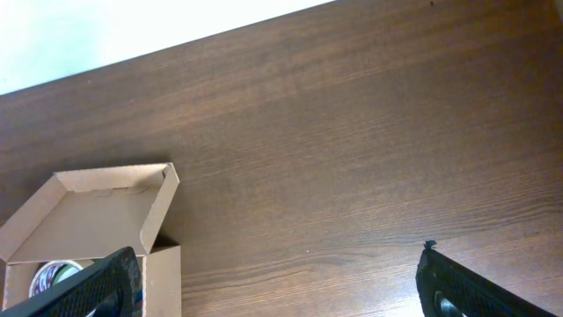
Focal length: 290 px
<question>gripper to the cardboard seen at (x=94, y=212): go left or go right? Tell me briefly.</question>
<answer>left</answer>
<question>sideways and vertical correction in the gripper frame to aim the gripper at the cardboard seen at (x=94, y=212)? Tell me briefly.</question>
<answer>The gripper should go 276 mm left and 178 mm down.</answer>
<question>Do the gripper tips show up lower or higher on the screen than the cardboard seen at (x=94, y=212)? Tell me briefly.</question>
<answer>In the photo, the gripper tips appear lower than the cardboard seen at (x=94, y=212).</answer>
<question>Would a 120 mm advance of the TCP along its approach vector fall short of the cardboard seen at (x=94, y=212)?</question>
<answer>yes</answer>
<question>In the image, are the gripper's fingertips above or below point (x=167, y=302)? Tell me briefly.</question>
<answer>In the image, the gripper's fingertips are above point (x=167, y=302).</answer>
